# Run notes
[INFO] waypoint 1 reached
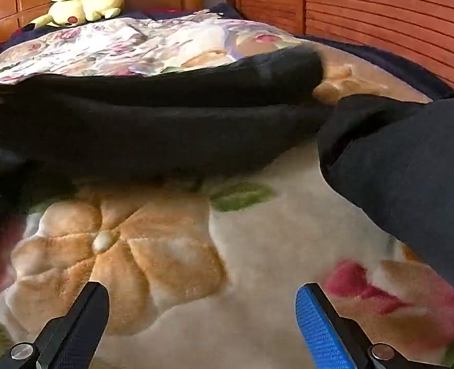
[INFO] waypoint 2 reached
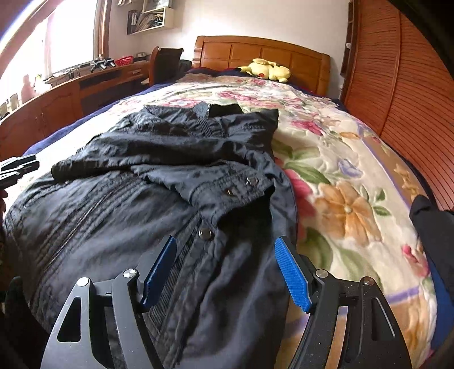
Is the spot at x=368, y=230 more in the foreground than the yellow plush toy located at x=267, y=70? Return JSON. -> {"value": true}
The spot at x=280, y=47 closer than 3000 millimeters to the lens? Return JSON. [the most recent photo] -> {"value": true}
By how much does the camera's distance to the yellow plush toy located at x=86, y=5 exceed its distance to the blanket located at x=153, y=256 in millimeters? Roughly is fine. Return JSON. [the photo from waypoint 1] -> {"value_mm": 1065}
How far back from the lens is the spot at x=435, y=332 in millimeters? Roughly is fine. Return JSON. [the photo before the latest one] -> {"value_mm": 131}
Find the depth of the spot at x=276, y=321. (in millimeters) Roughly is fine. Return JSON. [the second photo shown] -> {"value_mm": 116}
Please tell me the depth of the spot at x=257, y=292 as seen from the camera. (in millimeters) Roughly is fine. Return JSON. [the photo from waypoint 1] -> {"value_mm": 174}
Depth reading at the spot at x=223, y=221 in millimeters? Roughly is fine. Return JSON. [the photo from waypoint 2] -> {"value_mm": 192}
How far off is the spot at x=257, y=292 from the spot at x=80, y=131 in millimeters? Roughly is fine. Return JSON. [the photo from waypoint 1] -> {"value_mm": 164}
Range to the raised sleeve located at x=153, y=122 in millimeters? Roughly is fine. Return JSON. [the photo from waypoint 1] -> {"value_mm": 230}
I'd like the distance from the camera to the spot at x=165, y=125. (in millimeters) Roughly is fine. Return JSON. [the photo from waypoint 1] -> {"value_mm": 233}
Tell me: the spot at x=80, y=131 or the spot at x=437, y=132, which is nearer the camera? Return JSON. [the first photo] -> {"value": "spot at x=437, y=132"}
